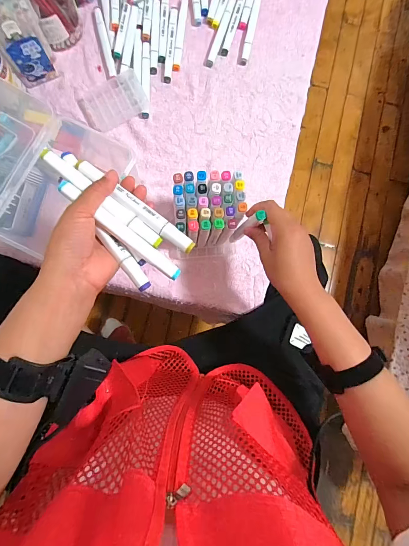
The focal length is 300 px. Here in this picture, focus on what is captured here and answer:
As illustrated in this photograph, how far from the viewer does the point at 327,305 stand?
1.199ft

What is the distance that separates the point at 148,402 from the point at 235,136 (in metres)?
0.489

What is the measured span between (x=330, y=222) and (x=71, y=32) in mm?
919

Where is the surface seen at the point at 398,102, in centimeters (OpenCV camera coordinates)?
(74.8, -65.5, 114.4)

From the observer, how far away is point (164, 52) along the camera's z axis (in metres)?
0.579

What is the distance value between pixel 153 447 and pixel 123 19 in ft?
2.323

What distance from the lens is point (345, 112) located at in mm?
1134

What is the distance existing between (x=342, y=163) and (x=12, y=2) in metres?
1.038

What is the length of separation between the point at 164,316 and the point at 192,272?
1.660ft

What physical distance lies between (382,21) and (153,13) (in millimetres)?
1101

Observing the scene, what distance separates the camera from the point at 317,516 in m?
0.248

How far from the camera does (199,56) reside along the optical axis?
59.0cm

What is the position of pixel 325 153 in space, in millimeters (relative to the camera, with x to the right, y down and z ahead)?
(447, -443, 1107)

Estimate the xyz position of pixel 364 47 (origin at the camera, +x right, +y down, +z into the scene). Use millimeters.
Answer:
(623, -876, 1149)

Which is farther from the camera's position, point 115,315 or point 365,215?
point 365,215

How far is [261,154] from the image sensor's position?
0.584 meters

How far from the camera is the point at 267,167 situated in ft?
1.913

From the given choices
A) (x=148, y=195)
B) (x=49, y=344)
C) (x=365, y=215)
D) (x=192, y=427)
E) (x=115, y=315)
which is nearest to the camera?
(x=49, y=344)

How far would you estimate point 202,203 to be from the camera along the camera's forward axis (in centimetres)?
41.2

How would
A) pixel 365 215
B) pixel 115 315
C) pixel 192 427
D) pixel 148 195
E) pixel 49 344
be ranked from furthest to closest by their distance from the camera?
pixel 365 215 > pixel 115 315 > pixel 148 195 > pixel 192 427 > pixel 49 344

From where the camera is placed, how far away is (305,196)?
1081 mm

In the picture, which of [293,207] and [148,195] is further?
[293,207]

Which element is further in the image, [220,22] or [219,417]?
[220,22]
